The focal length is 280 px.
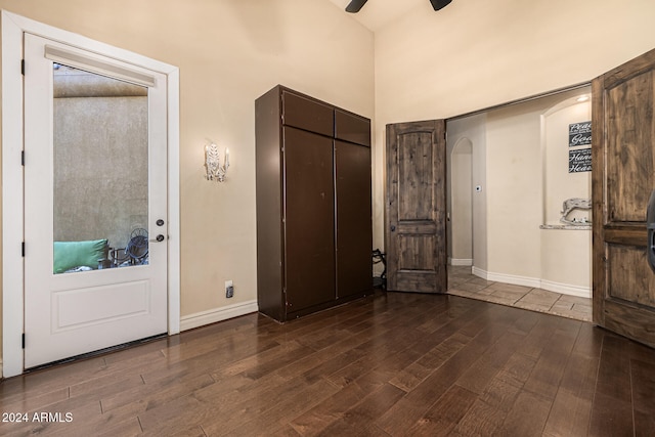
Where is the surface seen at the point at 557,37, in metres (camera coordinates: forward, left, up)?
(2.94, -2.44, 1.92)

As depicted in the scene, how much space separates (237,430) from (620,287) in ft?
10.9

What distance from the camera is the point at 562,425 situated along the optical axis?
4.67 feet

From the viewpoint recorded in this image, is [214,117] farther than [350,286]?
No

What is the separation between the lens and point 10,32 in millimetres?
1943

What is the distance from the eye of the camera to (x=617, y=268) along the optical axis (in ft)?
8.29

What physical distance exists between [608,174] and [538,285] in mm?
2234

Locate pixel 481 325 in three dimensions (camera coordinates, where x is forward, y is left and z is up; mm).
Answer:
(2738, -1524, -1064)

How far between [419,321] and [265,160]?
2.37 meters

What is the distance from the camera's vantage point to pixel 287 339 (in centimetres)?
249

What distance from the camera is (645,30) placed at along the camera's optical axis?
8.00 feet

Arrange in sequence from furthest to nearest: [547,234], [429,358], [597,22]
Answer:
[547,234] → [597,22] → [429,358]

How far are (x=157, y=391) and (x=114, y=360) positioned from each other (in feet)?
2.34

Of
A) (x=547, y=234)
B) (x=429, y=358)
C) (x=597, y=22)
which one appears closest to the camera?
(x=429, y=358)

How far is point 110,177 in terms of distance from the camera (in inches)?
92.9

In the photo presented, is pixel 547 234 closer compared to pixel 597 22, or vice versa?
pixel 597 22

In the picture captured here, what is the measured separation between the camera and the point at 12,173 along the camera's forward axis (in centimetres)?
196

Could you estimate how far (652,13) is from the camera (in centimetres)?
239

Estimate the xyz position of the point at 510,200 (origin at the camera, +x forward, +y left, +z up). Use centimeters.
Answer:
(452, -298, 30)

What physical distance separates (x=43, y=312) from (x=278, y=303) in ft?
5.97

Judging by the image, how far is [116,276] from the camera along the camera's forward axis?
2363 millimetres

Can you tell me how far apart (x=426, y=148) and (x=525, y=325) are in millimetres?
2407
